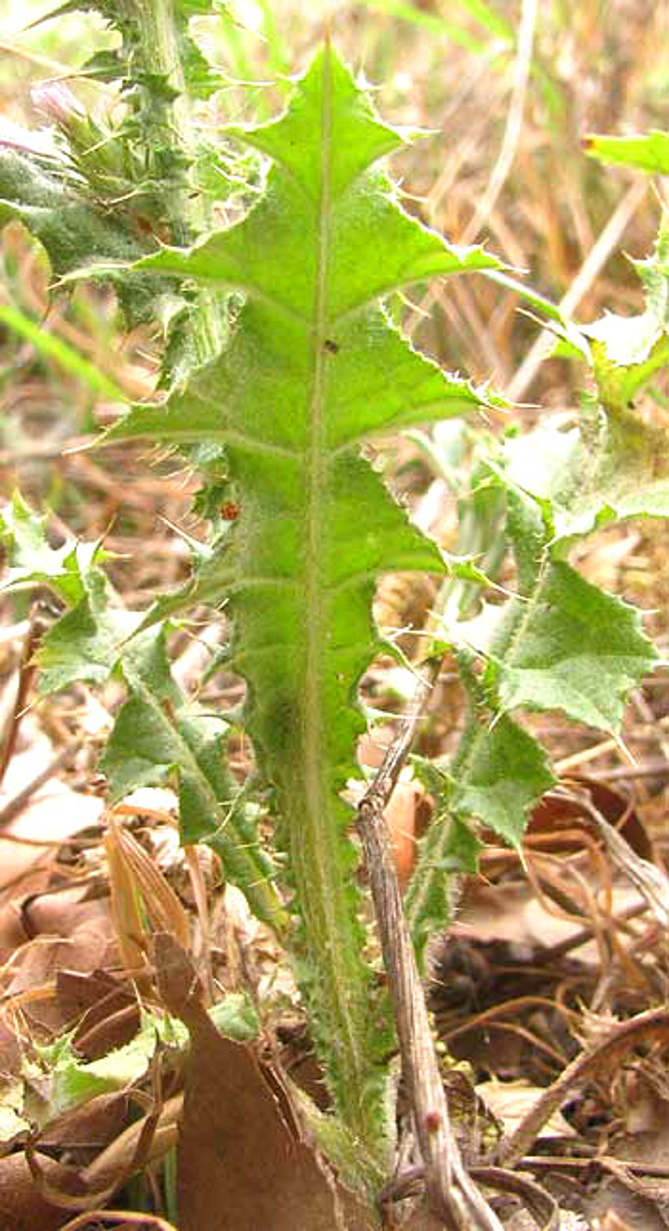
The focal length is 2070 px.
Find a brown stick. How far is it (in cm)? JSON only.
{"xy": [411, 1006], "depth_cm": 29.3}
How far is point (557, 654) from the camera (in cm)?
33.1
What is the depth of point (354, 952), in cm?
32.7
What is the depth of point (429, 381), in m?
0.29
